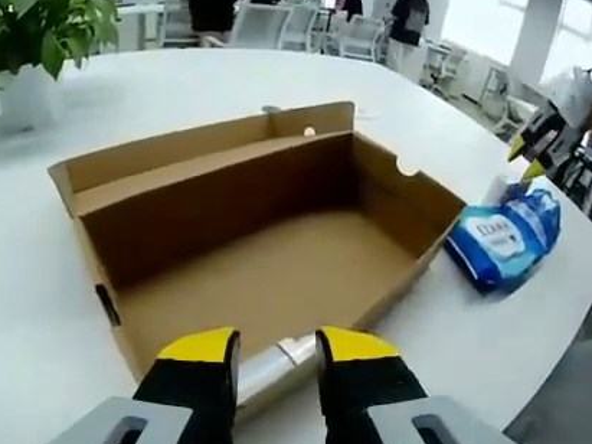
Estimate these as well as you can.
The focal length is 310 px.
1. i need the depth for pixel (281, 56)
36.3 in.
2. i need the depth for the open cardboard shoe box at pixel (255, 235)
12.0 in.
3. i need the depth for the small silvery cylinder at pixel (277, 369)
7.2 in.
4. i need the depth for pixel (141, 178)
12.5 in.
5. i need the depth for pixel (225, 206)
10.4 in.
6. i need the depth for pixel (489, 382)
8.4 in.
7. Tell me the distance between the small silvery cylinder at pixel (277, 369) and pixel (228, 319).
2.7 in.
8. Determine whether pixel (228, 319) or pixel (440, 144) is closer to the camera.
Pixel (228, 319).
